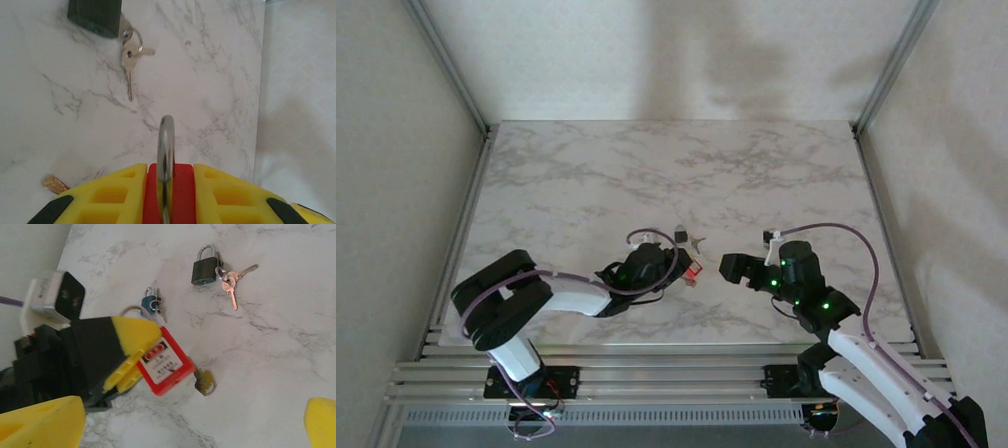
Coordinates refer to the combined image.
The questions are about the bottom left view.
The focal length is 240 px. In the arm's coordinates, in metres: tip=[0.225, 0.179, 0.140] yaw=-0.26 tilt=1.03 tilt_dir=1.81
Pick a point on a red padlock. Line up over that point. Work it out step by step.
Red padlock: at (161, 365)
Where the gripper would land: (298, 417)
Gap right in the image: about -0.079 m
Gap up in the image: about 0.039 m
Image right, in the arm's axes = (cos(yaw), sin(yaw)) = (cos(-0.26), sin(-0.26)) = (0.966, -0.257)
Image up, in the arm's axes = (-sin(yaw), cos(yaw)) = (0.257, 0.966)
Move = gap right * image right + gap up * image up = -0.079 * (0.966, -0.257) + 0.039 * (0.257, 0.966) = (-0.066, 0.058) m
Target = tip + move = (0.225, 0.179) + (-0.066, 0.058) = (0.159, 0.237) m
Length of the move = sqrt((-0.066)^2 + 0.058^2) = 0.088 m
Already lined up (within 0.02 m)? 0.088 >= 0.02, so no
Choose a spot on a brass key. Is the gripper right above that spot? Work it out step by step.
Brass key: at (204, 382)
Where the gripper would land: (298, 417)
Gap right in the image: about -0.086 m
Gap up in the image: about 0.035 m
Image right, in the arm's axes = (cos(yaw), sin(yaw)) = (cos(-0.26), sin(-0.26)) = (0.966, -0.257)
Image up, in the arm's axes = (-sin(yaw), cos(yaw)) = (0.257, 0.966)
Move = gap right * image right + gap up * image up = -0.086 * (0.966, -0.257) + 0.035 * (0.257, 0.966) = (-0.074, 0.056) m
Target = tip + move = (0.225, 0.179) + (-0.074, 0.056) = (0.151, 0.235) m
Length of the move = sqrt((-0.074)^2 + 0.056^2) = 0.093 m
Lined up (within 0.02 m)? 0.093 >= 0.02, so no
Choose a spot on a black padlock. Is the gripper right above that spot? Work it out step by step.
Black padlock: at (205, 270)
Where the gripper would land: (298, 417)
Gap right in the image: about -0.071 m
Gap up in the image: about 0.157 m
Image right, in the arm's axes = (cos(yaw), sin(yaw)) = (cos(-0.26), sin(-0.26)) = (0.966, -0.257)
Image up, in the arm's axes = (-sin(yaw), cos(yaw)) = (0.257, 0.966)
Move = gap right * image right + gap up * image up = -0.071 * (0.966, -0.257) + 0.157 * (0.257, 0.966) = (-0.028, 0.170) m
Target = tip + move = (0.225, 0.179) + (-0.028, 0.170) = (0.197, 0.349) m
Length of the move = sqrt((-0.028)^2 + 0.170^2) = 0.172 m
Lined up (within 0.02 m)? 0.172 >= 0.02, so no
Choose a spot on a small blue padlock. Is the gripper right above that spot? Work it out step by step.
Small blue padlock: at (149, 301)
Where the gripper would land: (298, 417)
Gap right in the image: about -0.170 m
Gap up in the image: about 0.151 m
Image right, in the arm's axes = (cos(yaw), sin(yaw)) = (cos(-0.26), sin(-0.26)) = (0.966, -0.257)
Image up, in the arm's axes = (-sin(yaw), cos(yaw)) = (0.257, 0.966)
Move = gap right * image right + gap up * image up = -0.170 * (0.966, -0.257) + 0.151 * (0.257, 0.966) = (-0.125, 0.190) m
Target = tip + move = (0.225, 0.179) + (-0.125, 0.190) = (0.100, 0.369) m
Length of the move = sqrt((-0.125)^2 + 0.190^2) = 0.227 m
Lined up (within 0.02 m)? 0.227 >= 0.02, so no
